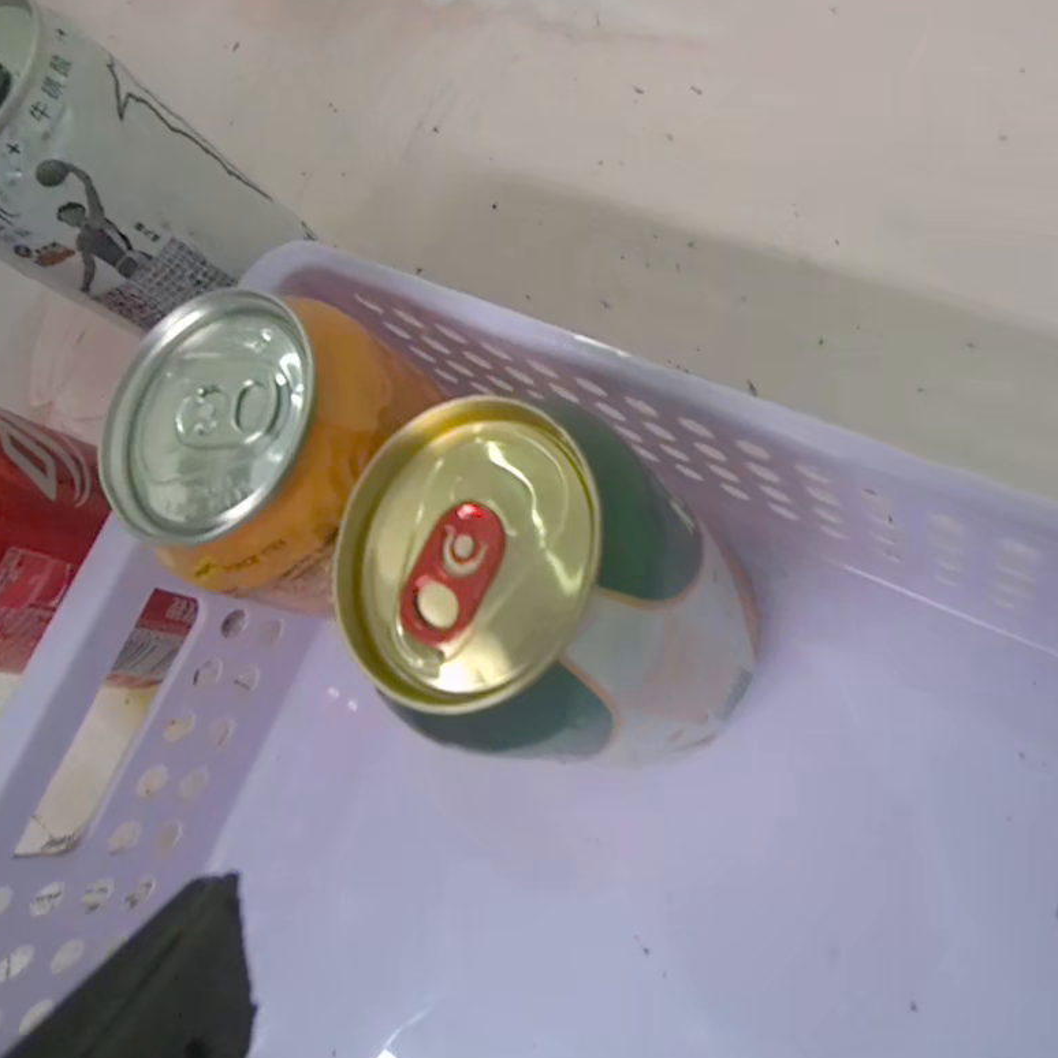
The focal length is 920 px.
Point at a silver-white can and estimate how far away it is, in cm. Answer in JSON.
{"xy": [12, 129], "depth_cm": 20.9}
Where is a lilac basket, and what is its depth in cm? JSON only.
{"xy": [696, 988], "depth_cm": 23.4}
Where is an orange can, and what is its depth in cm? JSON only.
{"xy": [259, 402], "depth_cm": 19.5}
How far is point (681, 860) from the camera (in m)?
0.25
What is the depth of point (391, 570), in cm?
17.5
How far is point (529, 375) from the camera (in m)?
0.24
